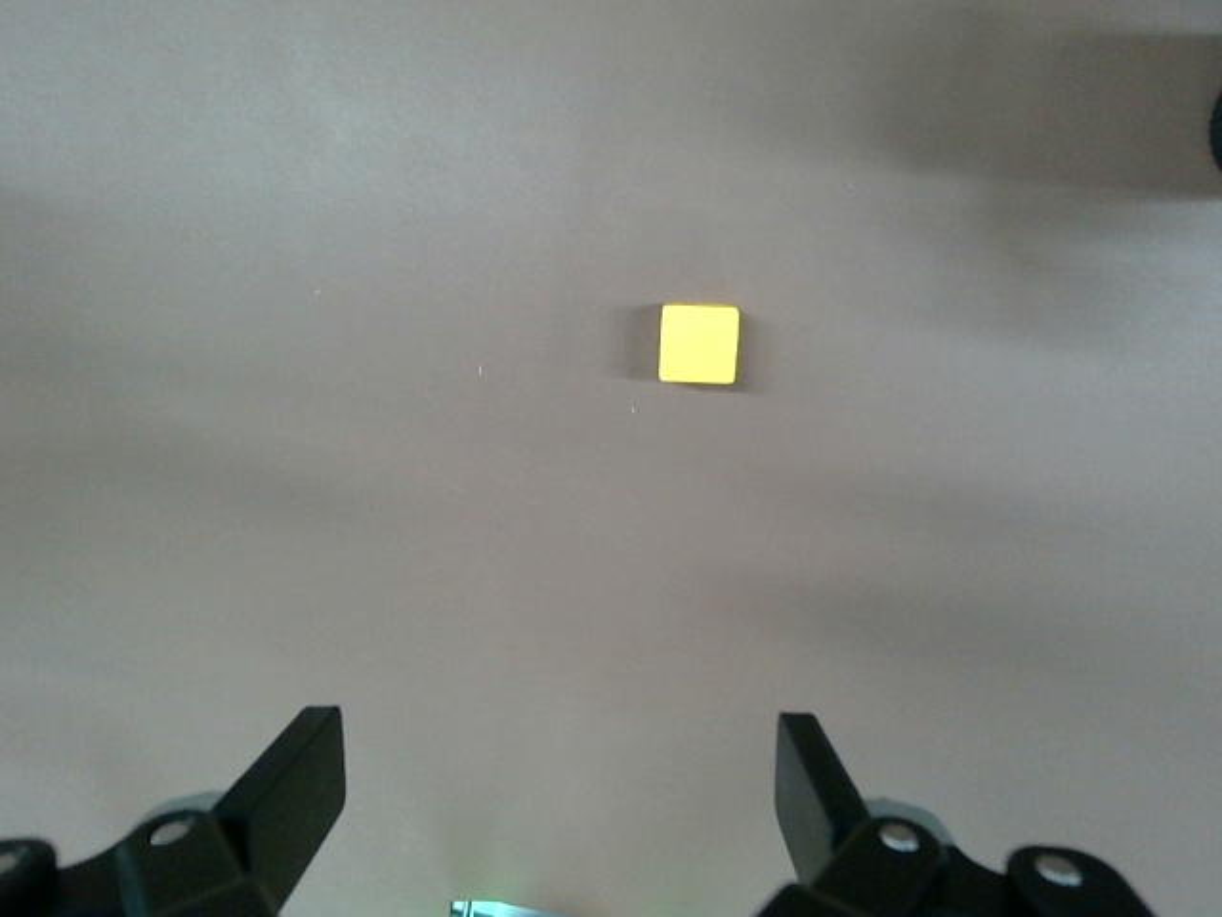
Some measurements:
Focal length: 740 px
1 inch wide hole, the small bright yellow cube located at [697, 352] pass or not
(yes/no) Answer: No
